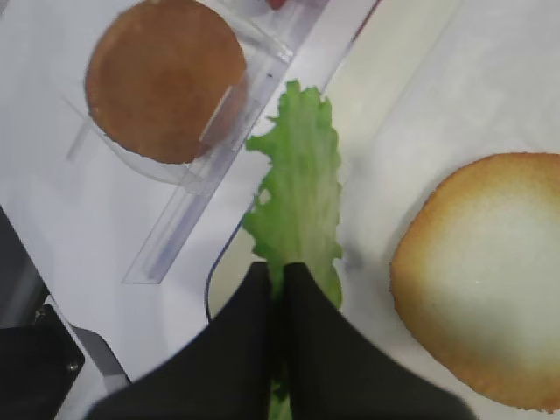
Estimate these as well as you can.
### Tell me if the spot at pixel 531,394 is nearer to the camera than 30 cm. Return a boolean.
true

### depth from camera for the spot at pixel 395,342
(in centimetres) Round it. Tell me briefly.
The spot at pixel 395,342 sits about 21 cm away.

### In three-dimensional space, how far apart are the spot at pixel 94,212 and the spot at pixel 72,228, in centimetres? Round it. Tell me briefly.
Approximately 3 cm.

